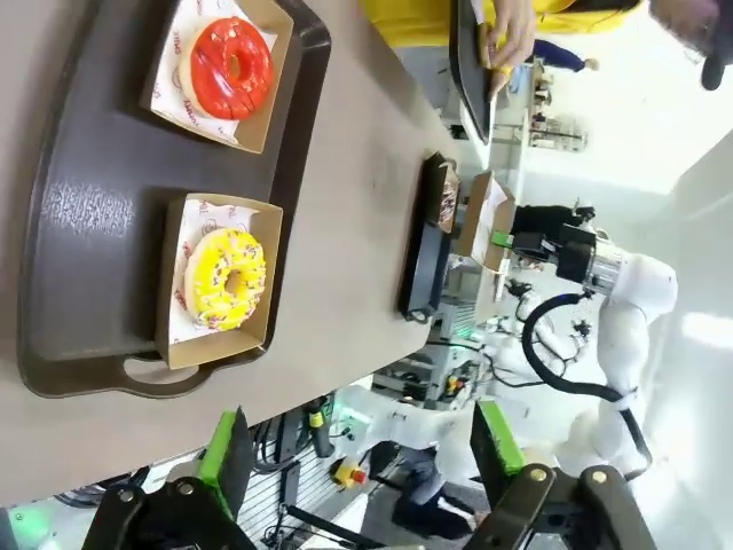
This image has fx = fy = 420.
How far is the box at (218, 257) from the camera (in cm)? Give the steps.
True span ≈ 14.9 cm
Edges: (204, 362), (227, 196)
Span in the image = √((227 − 204)² + (362 − 196)²) = 168 px
Distance = focal length × true span ÷ span in the image = 420 × 14.9 ÷ 168 = 37.2 cm
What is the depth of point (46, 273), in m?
0.225
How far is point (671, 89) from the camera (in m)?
3.352
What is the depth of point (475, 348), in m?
2.804
